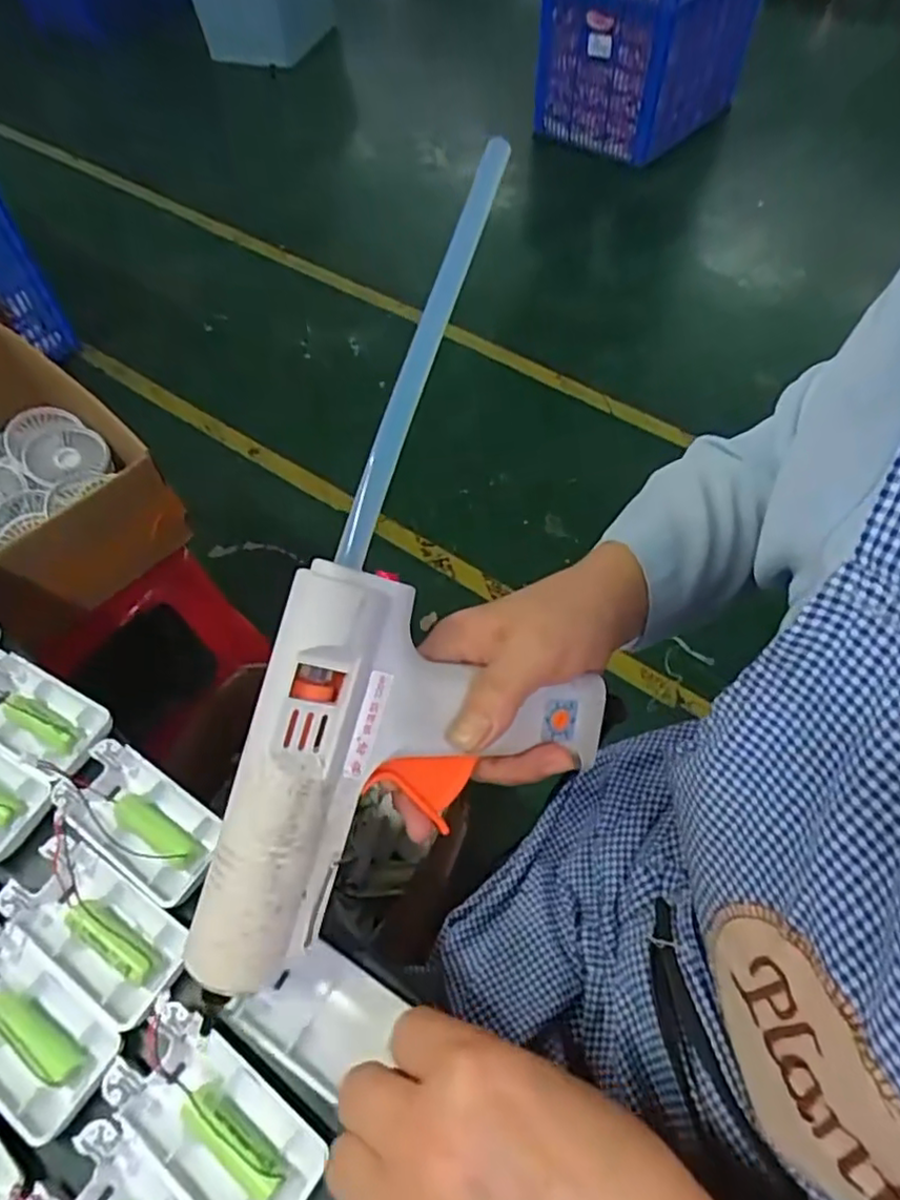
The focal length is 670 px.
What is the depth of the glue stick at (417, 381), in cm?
28.8
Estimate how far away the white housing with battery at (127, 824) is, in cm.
34.9
